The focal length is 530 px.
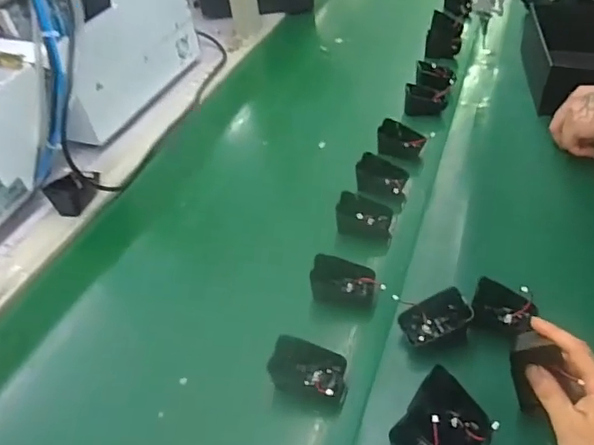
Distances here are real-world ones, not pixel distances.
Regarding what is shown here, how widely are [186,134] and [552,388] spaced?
2.041ft

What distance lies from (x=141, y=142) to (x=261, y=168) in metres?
0.184

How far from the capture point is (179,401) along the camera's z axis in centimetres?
54.7

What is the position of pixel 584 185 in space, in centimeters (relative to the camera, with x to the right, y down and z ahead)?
(38.8, -4.9, 66.7)

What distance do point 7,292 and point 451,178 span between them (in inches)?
21.18

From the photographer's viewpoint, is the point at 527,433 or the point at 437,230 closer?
the point at 527,433

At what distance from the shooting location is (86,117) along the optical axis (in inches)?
30.67

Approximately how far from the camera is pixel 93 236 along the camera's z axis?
2.221 feet

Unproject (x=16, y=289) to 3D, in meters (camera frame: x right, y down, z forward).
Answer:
(-0.288, 0.074, 0.615)

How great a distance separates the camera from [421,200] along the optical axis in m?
0.686

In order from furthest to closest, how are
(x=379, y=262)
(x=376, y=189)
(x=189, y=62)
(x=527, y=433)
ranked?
(x=189, y=62) → (x=376, y=189) → (x=379, y=262) → (x=527, y=433)

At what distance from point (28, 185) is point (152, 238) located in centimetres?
16.1

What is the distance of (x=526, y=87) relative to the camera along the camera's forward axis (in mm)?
859

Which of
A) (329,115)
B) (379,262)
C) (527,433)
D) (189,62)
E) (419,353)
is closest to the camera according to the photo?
(527,433)

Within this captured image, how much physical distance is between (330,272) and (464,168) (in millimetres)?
282

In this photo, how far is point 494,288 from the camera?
1.727 feet

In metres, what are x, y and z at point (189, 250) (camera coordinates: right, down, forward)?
(-0.121, 0.036, 0.666)

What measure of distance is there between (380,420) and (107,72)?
0.601 m

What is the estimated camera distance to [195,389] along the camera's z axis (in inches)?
21.88

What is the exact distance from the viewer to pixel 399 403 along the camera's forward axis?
1.562 feet

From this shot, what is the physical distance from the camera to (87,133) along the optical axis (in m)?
0.789

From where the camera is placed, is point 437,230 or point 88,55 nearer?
point 437,230
